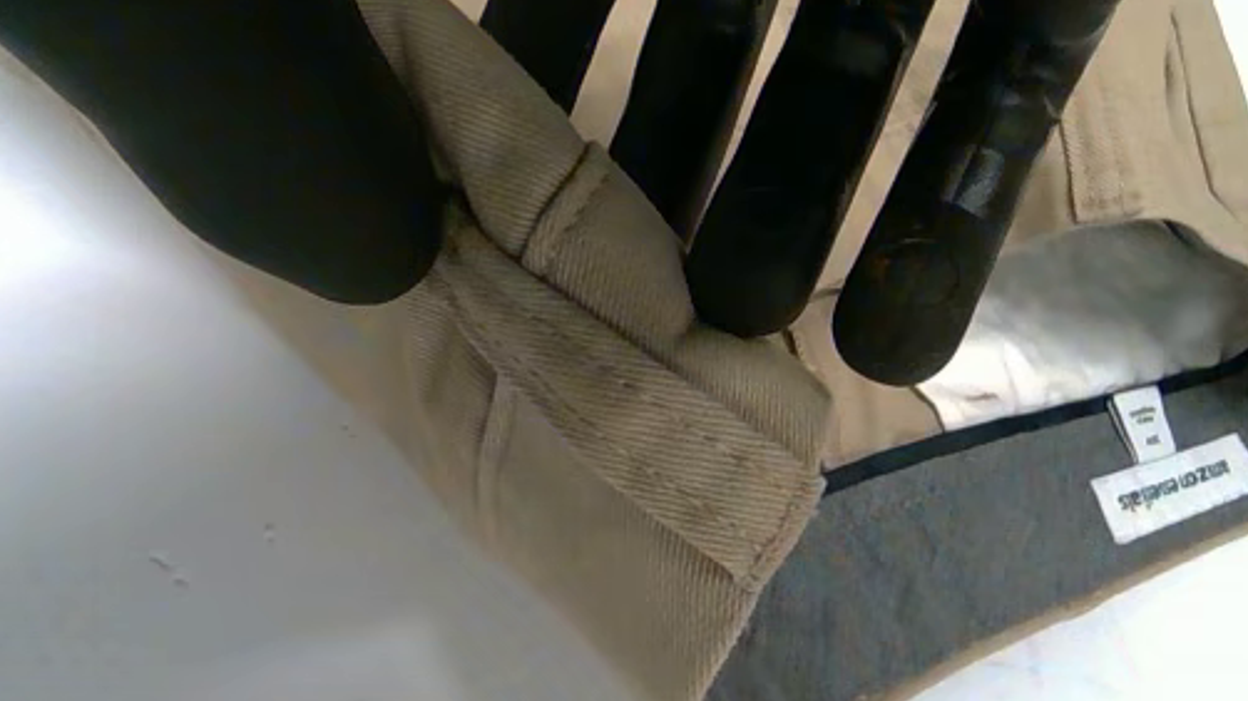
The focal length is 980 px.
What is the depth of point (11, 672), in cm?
14.6
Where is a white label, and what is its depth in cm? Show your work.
Location: (1182, 493)
Edge pixels: (1168, 455), (1192, 515)
Apparent size = sqrt((1192 - 1168)^2 + (515 - 455)^2) = 65 px
Physical size: about 1.6 cm
Distance = focal length * physical size / apparent size = 980 * 1.6 / 65 = 24.1 cm
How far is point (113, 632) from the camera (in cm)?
15.3
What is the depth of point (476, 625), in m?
0.175
